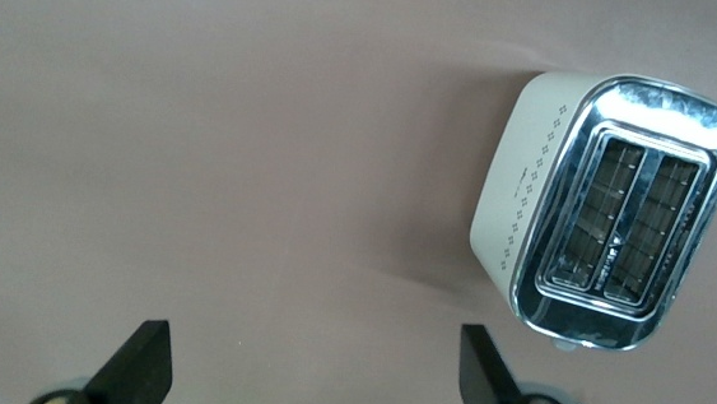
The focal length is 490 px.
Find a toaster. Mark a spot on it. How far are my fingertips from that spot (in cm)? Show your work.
Where the fingertips would meet: pixel (319, 334), depth ≈ 16.4 cm
Toaster: pixel (610, 171), depth ≈ 45.9 cm
Ahead = object depth − fingertip depth = 45.9 − 16.4 = 29.5 cm
Right of the fingertips ≈ 25.3 cm
Down from the fingertips ≈ -4.4 cm
Total distance = √(ahead² + right² + down²) = √(29.5² + 25.3² + (-4.4)²) = 39.1 cm
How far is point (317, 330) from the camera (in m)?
0.641
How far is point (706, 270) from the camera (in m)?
0.634
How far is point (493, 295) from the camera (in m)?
0.636
